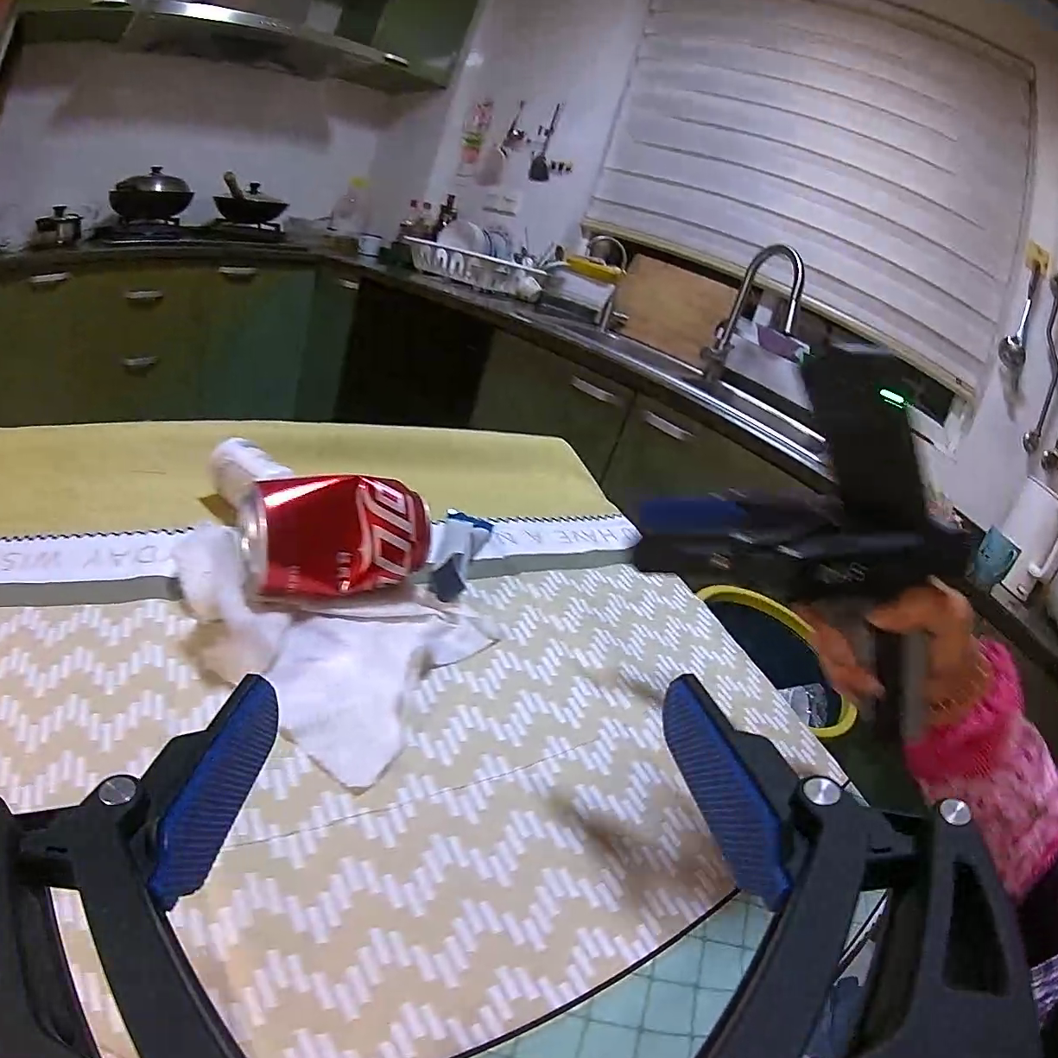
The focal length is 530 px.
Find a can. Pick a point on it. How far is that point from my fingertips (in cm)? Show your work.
Where the fingertips would meet: pixel (468, 681), depth ≈ 13.1 cm
Can: pixel (336, 538), depth ≈ 30.2 cm
Forward = object depth - fingertip depth = 30.2 - 13.1 = 17.1 cm
Right of the fingertips ≈ -7.7 cm
Down from the fingertips ≈ -3.7 cm
Distance = sqrt(forward^2 + right^2 + down^2) = sqrt(17.1^2 + (-7.7)^2 + (-3.7)^2) = 19.1 cm
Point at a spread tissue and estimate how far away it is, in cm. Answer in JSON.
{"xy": [345, 676], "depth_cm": 27.5}
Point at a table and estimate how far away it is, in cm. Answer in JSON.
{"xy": [42, 754], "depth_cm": 17.2}
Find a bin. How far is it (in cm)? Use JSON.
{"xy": [773, 644], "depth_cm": 57.6}
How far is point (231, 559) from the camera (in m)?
0.255
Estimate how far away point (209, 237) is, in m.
1.423
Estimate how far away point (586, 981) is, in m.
0.161
